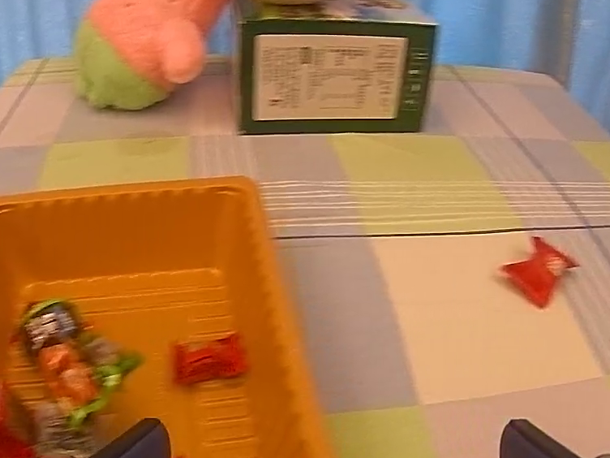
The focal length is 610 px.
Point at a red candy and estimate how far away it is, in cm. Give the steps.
Pixel: (219, 358)
Edges: (174, 366), (243, 353)
Size in the image = √((243 - 174)² + (366 - 353)²) = 70 px
Physical size ≈ 4.5 cm
Distance from the camera = focal length · physical size / size in the image = 610 · 4.5 / 70 = 39.2 cm
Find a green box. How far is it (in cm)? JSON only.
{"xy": [341, 65], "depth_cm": 58.9}
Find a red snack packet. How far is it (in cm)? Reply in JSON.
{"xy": [534, 274], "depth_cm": 47.1}
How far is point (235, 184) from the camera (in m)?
0.436
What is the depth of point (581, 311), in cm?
46.5
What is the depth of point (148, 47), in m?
0.583
